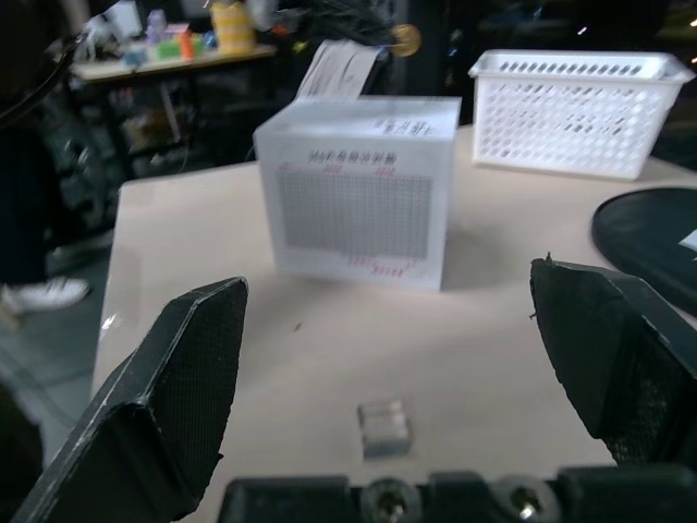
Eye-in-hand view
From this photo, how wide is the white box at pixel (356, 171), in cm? ~16.7 centimeters.
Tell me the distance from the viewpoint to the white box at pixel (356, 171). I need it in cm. ~35.5 centimeters.
